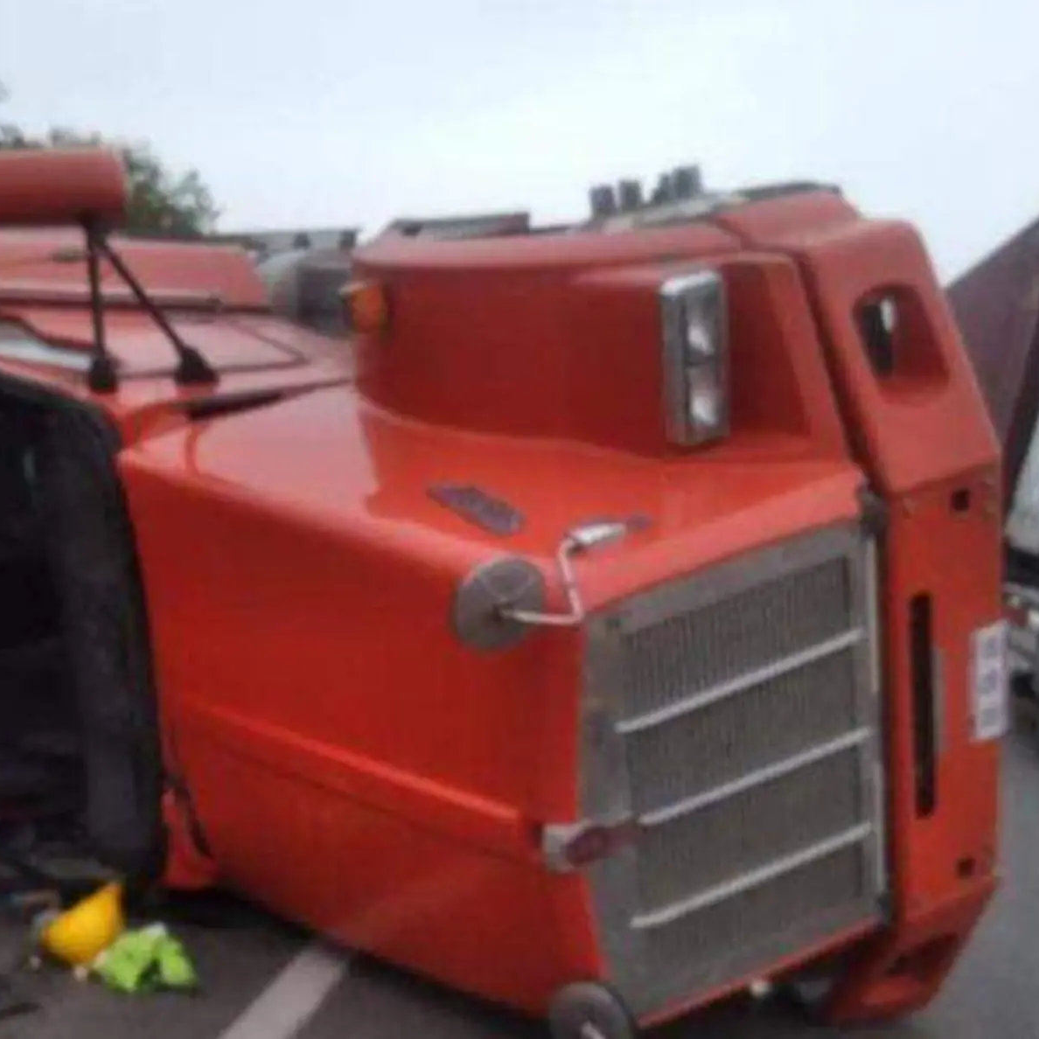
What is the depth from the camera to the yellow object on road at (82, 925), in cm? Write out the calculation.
Opposite edges: (39, 943), (124, 892)
Real size across the line of sight ≈ 23.4 cm
Size in pixels = √((124 - 39)² + (943 - 892)²) = 99 px
Focal length ≈ 2880 px
Distance from the camera = focal length × real size / size in pixels = 2880 × 23.4 / 99 = 680.7 cm
